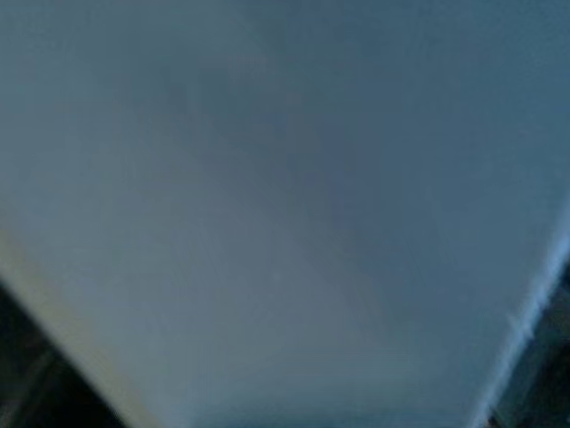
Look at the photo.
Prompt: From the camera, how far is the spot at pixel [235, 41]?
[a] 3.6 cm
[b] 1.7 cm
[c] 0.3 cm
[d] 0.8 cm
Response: [a] 3.6 cm

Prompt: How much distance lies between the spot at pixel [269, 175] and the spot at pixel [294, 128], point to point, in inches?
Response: 0.2 in

